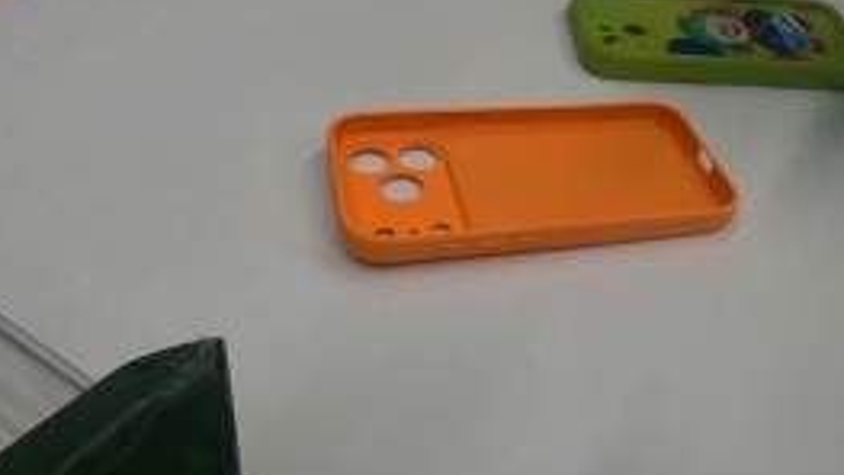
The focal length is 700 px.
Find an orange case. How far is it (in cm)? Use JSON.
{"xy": [463, 181], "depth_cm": 27.1}
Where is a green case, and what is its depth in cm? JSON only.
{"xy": [662, 36], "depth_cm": 34.8}
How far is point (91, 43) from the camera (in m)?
0.313
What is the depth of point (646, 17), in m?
0.360
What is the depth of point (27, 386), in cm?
19.7
